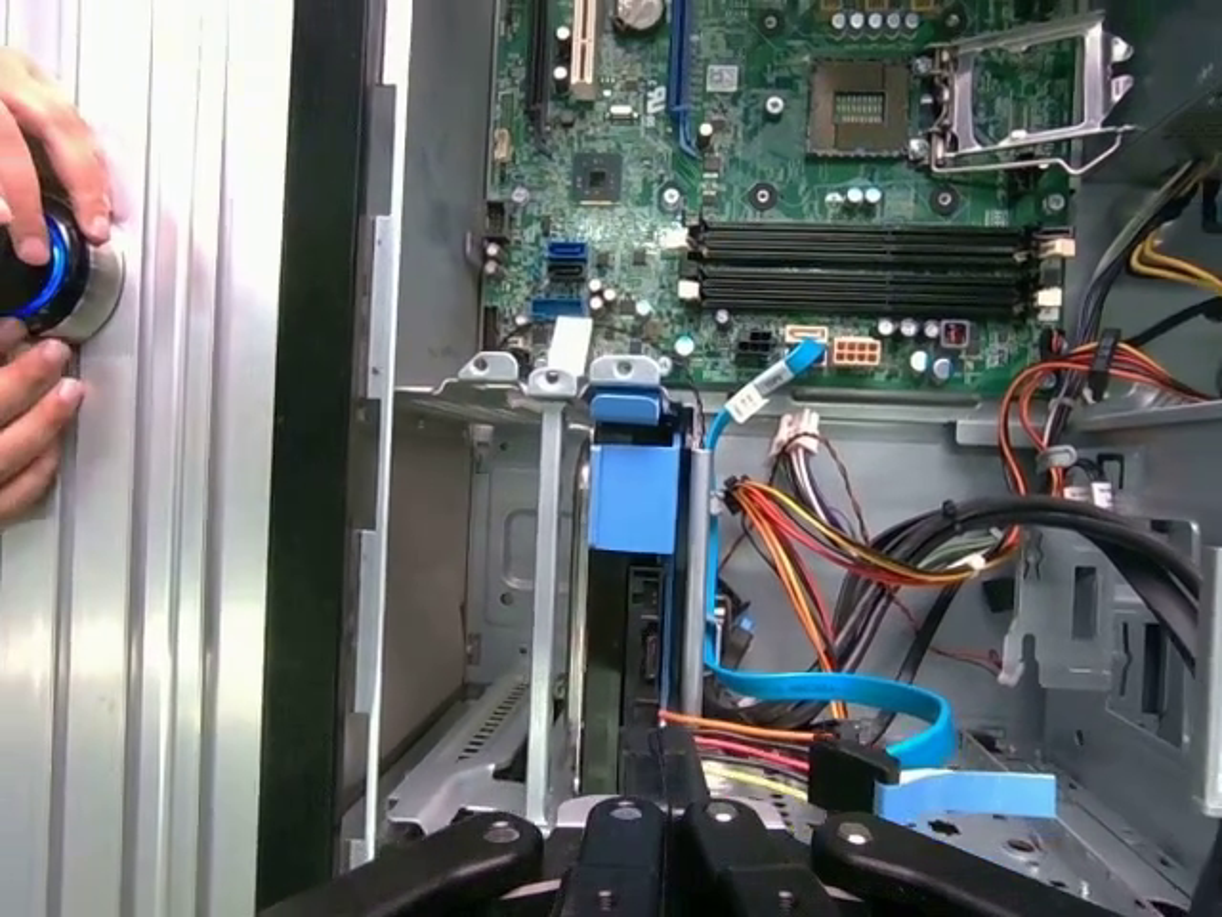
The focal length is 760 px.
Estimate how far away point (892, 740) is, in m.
0.320
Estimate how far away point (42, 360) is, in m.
0.342
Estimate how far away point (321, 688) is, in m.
0.176
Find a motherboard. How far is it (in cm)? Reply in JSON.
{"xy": [715, 186], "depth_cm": 32.0}
